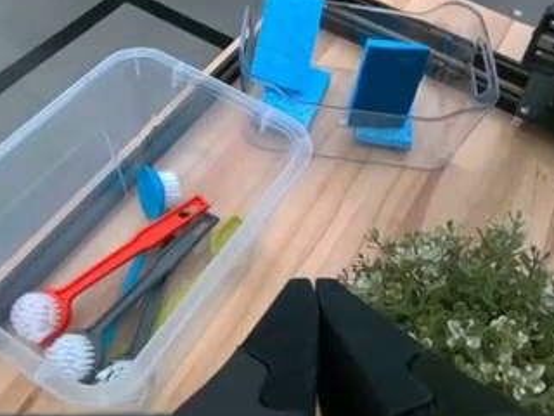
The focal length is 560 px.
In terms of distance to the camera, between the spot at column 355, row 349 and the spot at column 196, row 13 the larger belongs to the spot at column 196, row 13.
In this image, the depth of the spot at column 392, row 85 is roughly 571 millimeters.
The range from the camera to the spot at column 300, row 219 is 565 millimeters.
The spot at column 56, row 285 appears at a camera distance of 487 millimeters.
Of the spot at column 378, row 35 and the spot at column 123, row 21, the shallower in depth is the spot at column 378, row 35.
